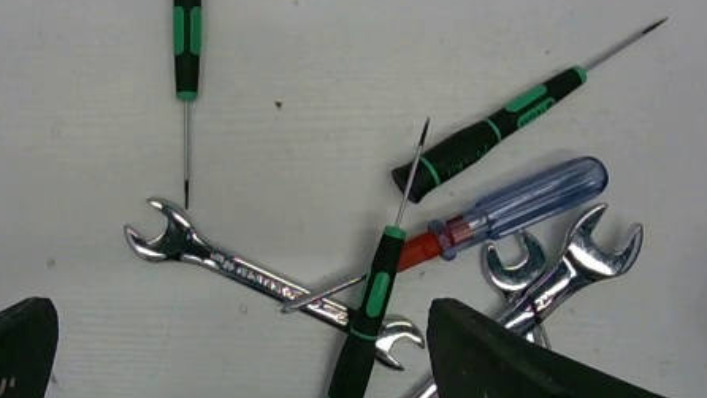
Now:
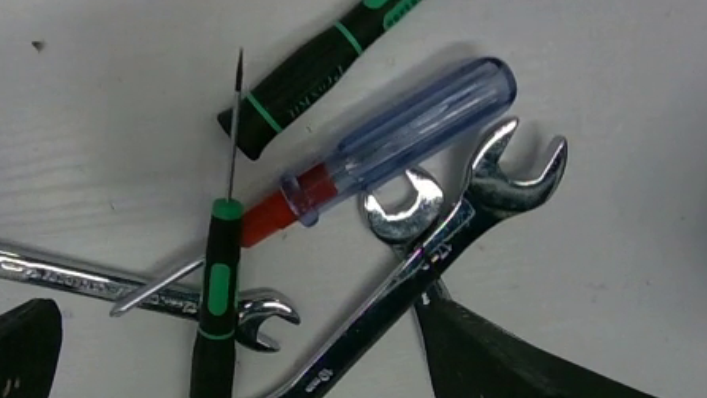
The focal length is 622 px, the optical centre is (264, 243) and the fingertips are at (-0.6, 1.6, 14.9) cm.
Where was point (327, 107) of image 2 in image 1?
[468, 179]
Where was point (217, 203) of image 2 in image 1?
[388, 228]
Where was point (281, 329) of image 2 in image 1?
[409, 350]
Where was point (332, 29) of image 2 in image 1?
[482, 122]
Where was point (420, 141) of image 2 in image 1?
[537, 207]
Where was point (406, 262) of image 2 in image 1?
[514, 306]
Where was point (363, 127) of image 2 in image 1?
[495, 193]
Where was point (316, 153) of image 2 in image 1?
[457, 210]
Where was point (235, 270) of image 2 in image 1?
[392, 281]
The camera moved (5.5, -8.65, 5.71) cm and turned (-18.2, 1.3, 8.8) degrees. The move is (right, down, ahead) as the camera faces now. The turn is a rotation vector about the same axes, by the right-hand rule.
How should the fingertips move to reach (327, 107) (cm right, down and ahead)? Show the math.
Same point in image 1: (468, 179)
Lens distortion: small
Without the rotation = (468, 179) rotated by (18.2, -1.3, -8.8) degrees = (442, -67)
Disparity in y = -67 - 107 = -174 px
Pixels from centre = -67 - 243 = -310 px
Depth = (focal length * move down - pixels from centre * move ahead) / disparity = (622 * (-8.65) - (-310) * 5.71) / (-174) = (-5380.3 - (-1770.1)) / (-174) = -3610.2 / (-174) = 20.7 cm
Right of the camera = (x - centre x) * depth / focal length = (327 - 264) * 20.7 / 622 = 2.1 cm
Down from the camera = (y - centre y) * depth / focal length = (107 - 243) * 20.7 / 622 = -4.5 cm
From the fingertips = (right, down, depth) - fingertips = (2.1, -4.5, 20.7) - (-0.6, 1.6, 14.9) = (2.7, -6.1, 5.8) cm
If I closed now, would that point be between the fingertips? no
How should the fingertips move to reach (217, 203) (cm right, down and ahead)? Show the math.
Same point in image 1: (388, 228)
Lens distortion: small
Without the rotation = (388, 228) rotated by (18.2, -1.3, -8.8) degrees = (361, 3)
Disparity in y = 3 - 203 = -200 px
Pixels from centre = 3 - 243 = -240 px
Depth = (focal length * move down - pixels from centre * move ahead) / disparity = (622 * (-8.65) - (-240) * 5.71) / (-200) = (-5380.3 - (-1370.4)) / (-200) = -4009.9 / (-200) = 20.0 cm
Right of the camera = (x - centre x) * depth / focal length = (217 - 264) * 20.0 / 622 = -1.5 cm
Down from the camera = (y - centre y) * depth / focal length = (203 - 243) * 20.0 / 622 = -1.3 cm
From the fingertips = (right, down, depth) - fingertips = (-1.5, -1.3, 20.0) - (-0.6, 1.6, 14.9) = (-0.9, -2.9, 5.1) cm
If I closed now, would that point be between the fingertips? no
